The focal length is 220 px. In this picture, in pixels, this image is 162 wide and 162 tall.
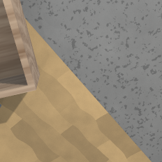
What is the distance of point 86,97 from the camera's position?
0.993ft

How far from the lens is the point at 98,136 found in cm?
32.2

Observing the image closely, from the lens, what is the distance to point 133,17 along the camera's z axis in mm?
283

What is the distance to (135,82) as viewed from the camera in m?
0.31

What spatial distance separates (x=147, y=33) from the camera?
0.955 ft

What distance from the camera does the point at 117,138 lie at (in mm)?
326
